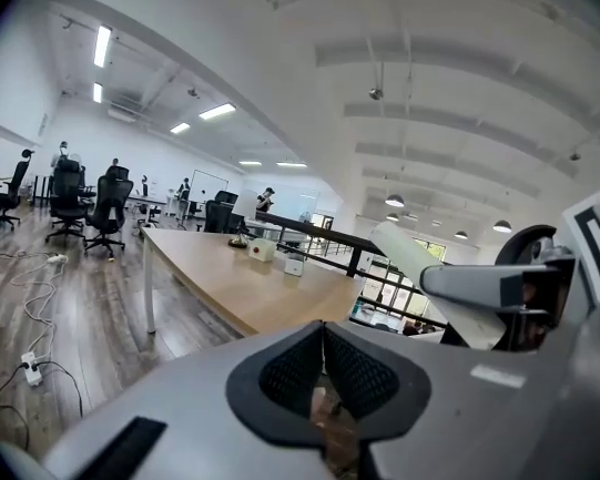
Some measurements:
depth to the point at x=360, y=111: 281.5 cm
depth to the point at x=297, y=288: 66.6 cm
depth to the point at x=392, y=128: 291.7 cm
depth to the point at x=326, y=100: 250.0 cm
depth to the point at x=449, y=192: 372.1 cm
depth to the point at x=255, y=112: 172.1 cm
